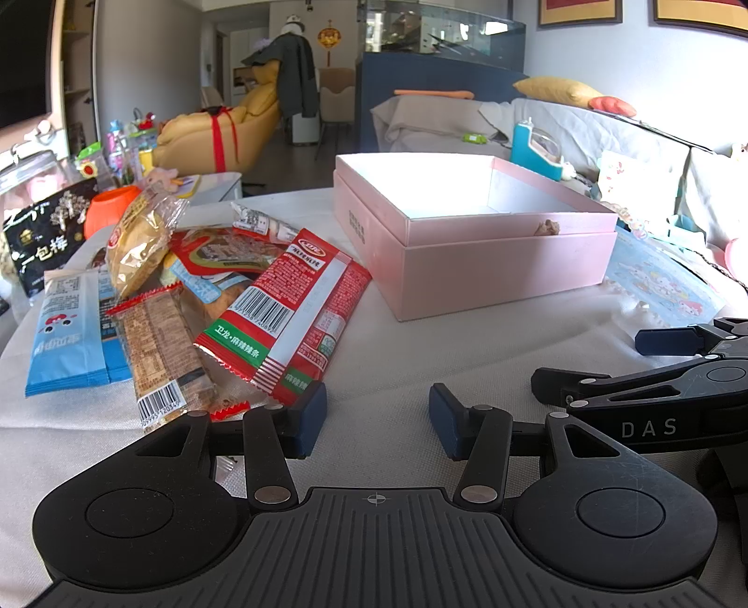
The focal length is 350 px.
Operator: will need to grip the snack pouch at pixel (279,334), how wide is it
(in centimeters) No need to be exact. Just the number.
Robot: 6
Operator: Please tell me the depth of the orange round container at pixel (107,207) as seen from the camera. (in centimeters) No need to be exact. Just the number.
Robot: 46
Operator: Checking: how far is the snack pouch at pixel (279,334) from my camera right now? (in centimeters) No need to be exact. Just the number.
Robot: 17
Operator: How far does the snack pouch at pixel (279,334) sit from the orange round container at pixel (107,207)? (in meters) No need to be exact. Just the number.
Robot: 0.54
